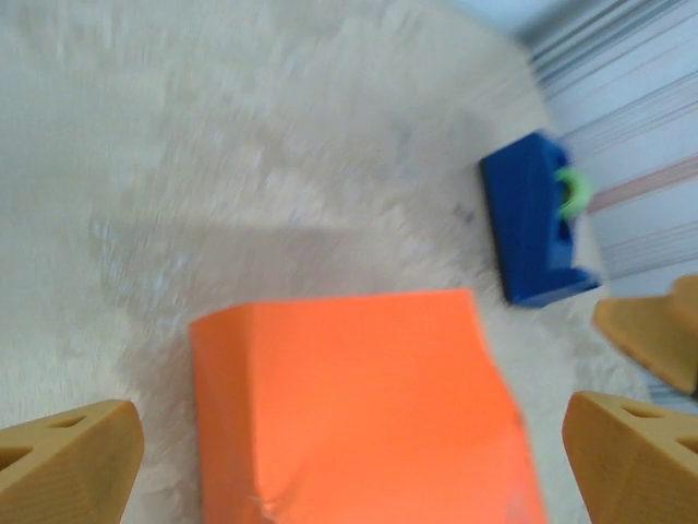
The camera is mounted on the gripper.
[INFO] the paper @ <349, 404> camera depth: 15cm.
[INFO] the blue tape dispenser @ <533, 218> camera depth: 38cm.
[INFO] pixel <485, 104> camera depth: 49cm.
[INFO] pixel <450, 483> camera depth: 17cm.
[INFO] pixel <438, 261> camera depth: 34cm.
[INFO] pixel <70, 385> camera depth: 16cm.
